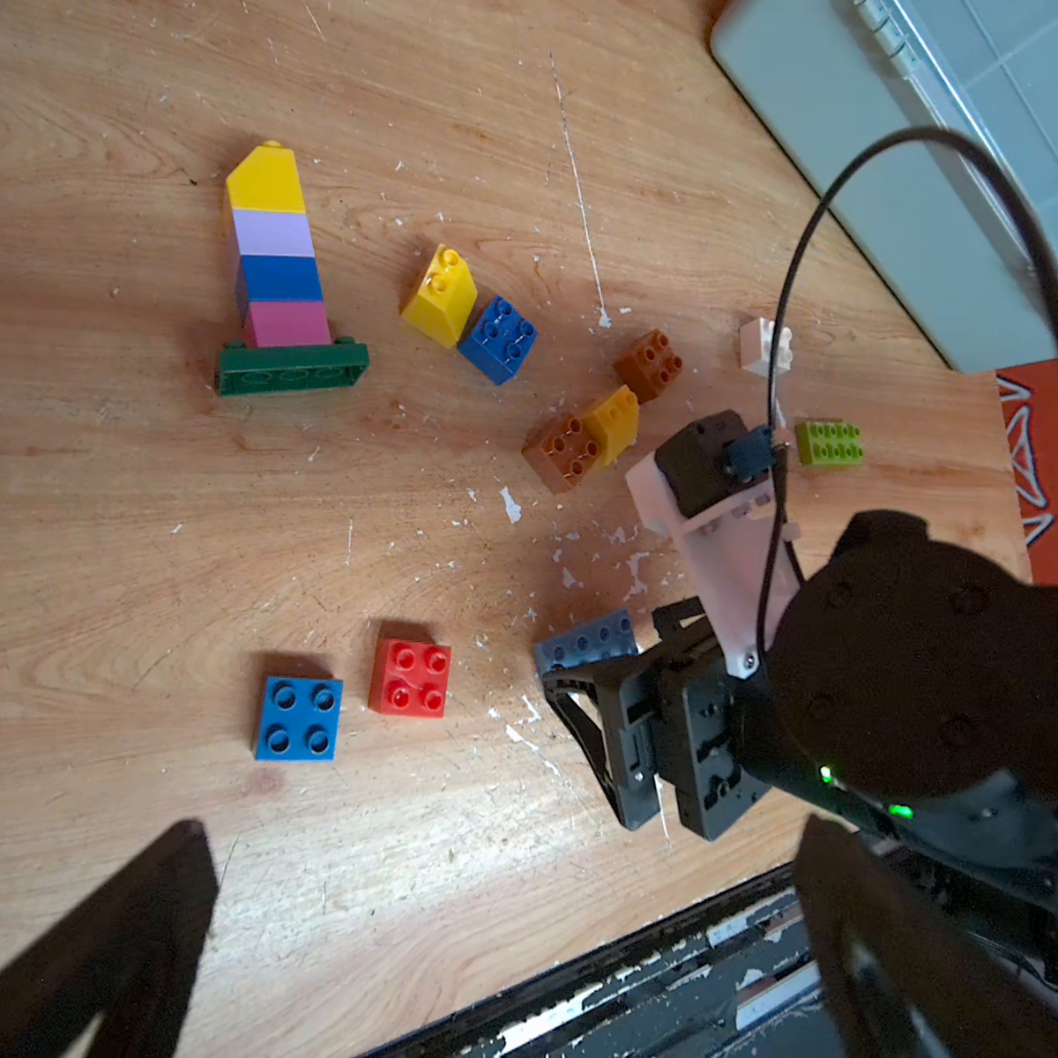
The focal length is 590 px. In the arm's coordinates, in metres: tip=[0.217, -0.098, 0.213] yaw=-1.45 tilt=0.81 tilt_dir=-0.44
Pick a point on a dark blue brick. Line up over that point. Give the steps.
Dark blue brick: at (305, 703)
Going straight down, the gripper lands at: (295, 717)
Offset right in the picture ~ 0.004 m
Offset up in the picture ~ 0.005 m
Picture right, in the arm's axes = (cos(yaw), sin(yaw)) = (cos(-1.45), sin(-1.45)) = (0.121, -0.993)
Picture up, in the arm's axes = (-sin(yaw), cos(yaw)) = (0.993, 0.121)
Move = offset right * picture right + offset up * picture up = 0.004 * (0.121, -0.993) + 0.005 * (0.993, 0.121) = (0.005, -0.003) m
Target = tip + move = (0.217, -0.098) + (0.005, -0.003) = (0.222, -0.101) m
Length of the move = sqrt(0.005**2 + (-0.003)**2) = 0.006 m
Already lined up (within 0.02 m)? 0.006 < 0.02, so yes
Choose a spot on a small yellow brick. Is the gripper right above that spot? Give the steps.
Small yellow brick: at (440, 306)
Going straight down, the gripper lands at: (295, 717)
Offset right in the picture ~ 0.059 m
Offset up in the picture ~ 0.186 m
Picture right, in the arm's axes = (cos(yaw), sin(yaw)) = (cos(-1.45), sin(-1.45)) = (0.121, -0.993)
Picture up, in the arm's axes = (-sin(yaw), cos(yaw)) = (0.993, 0.121)
Move = offset right * picture right + offset up * picture up = 0.059 * (0.121, -0.993) + 0.186 * (0.993, 0.121) = (0.192, -0.036) m
Target = tip + move = (0.217, -0.098) + (0.192, -0.036) = (0.409, -0.134) m
Length of the move = sqrt(0.192**2 + (-0.036)**2) = 0.195 m
Lined up (within 0.02 m)? 0.195 >= 0.02, so no
